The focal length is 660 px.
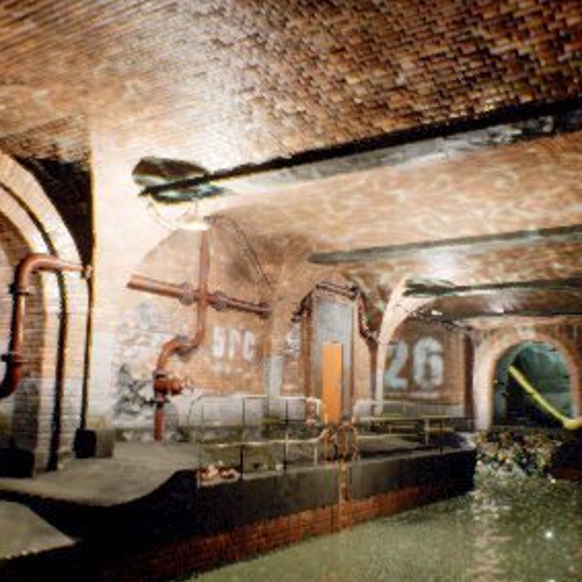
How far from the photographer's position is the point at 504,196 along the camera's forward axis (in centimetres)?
1095

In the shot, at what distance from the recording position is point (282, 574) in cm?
1090

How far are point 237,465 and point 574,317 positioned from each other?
57.3 feet

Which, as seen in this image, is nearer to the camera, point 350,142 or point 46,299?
point 350,142

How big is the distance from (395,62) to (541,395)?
104ft

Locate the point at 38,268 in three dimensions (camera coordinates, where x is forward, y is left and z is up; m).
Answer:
(10.07, 3.88, 0.32)

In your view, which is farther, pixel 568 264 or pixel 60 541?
pixel 568 264

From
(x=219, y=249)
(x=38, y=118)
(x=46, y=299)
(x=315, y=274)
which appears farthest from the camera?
(x=315, y=274)

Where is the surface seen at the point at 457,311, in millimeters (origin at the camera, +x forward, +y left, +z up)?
(22530, -5668, -760)

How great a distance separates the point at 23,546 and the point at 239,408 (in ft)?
22.7

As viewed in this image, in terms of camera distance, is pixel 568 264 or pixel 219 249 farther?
pixel 568 264

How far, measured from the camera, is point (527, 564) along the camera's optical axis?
22750 mm

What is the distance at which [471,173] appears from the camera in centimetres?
1014

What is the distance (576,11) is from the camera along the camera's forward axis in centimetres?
588

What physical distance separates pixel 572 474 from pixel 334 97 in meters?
19.4

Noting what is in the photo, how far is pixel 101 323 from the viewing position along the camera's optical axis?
34.9 ft

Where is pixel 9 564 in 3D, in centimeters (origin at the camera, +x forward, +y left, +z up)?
(688, 304, -295)

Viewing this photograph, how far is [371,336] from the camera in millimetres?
18943

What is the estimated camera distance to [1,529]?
750cm

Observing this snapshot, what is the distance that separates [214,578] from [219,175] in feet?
19.2

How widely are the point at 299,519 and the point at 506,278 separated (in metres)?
8.64

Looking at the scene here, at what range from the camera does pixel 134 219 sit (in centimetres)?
1059

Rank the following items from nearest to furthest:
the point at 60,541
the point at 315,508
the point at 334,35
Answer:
the point at 334,35
the point at 60,541
the point at 315,508
